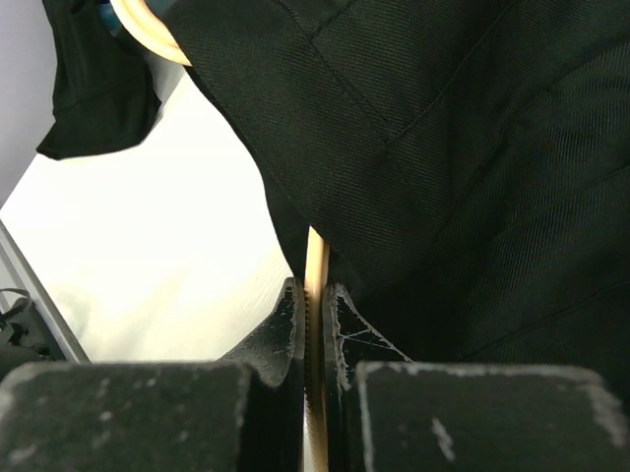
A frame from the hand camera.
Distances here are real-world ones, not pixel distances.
Query: Tell me the distance between point column 177, row 93 and point column 37, row 320. No need to be exact.
Result: About 27 cm.
Query: For this image, determine the depth of point column 206, row 316. No need to be exact.
Result: About 34 cm.
Query: Give me the depth of point column 472, row 212. No need to be exact.
Result: About 18 cm.
Query: Point column 177, row 93 is how far from the camera? No need to be exact.
Result: About 45 cm.
